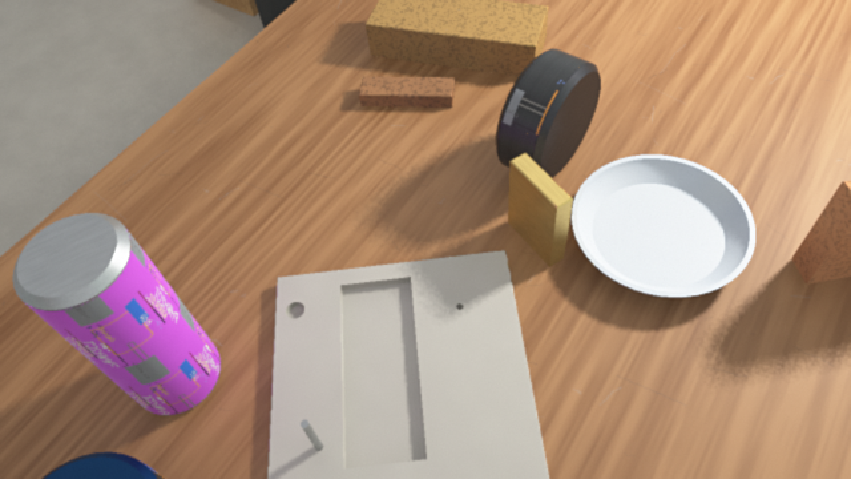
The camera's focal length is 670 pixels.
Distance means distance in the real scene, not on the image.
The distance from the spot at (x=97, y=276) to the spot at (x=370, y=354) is 16.7cm.
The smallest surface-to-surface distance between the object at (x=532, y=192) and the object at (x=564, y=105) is 1.0cm.
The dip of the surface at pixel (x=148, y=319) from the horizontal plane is 90 deg.
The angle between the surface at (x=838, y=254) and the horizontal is 90 deg.
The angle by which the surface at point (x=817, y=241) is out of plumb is 0 deg.
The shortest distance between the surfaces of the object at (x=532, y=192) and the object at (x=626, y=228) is 0.8cm.
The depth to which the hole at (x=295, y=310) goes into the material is 0.6cm.
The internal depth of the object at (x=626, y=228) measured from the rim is 1.3cm.
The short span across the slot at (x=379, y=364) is 4.5cm.
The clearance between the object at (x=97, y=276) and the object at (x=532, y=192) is 20.6cm.
